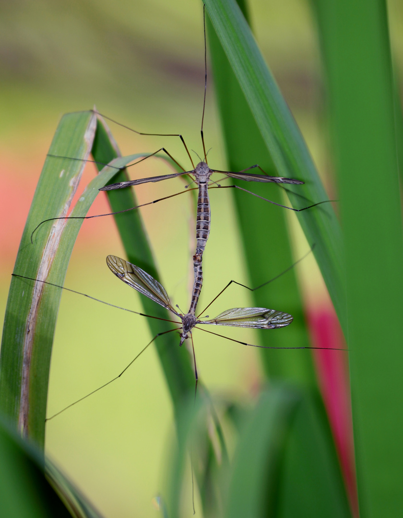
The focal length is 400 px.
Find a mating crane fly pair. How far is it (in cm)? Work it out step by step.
Location: (202, 237)
Opposite edges: (195, 377), (205, 32)
Size in pixels = sqrt((205 - 195)**2 + (377 - 32)**2) = 345 px
True size ~ 6.6 cm
Depth = focal length * true size / size in pixels = 400 * 6.6 / 345 = 7.7 cm
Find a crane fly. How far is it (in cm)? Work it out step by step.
Location: (188, 318)
Opposite edges: (12, 274), (344, 349)
Size in pixels = sqrt((344 - 12)**2 + (349 - 274)**2) = 340 px
True size ~ 6.4 cm
Depth = focal length * true size / size in pixels = 400 * 6.4 / 340 = 7.5 cm
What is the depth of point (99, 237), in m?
0.110
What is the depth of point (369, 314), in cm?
3.9
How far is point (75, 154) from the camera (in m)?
0.067
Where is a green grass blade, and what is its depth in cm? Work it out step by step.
Location: (146, 262)
Opposite edges: (98, 121), (177, 409)
Size in pixels = sqrt((177 - 98)**2 + (409 - 121)**2) = 299 px
True size ~ 5.5 cm
Depth = focal length * true size / size in pixels = 400 * 5.5 / 299 = 7.4 cm
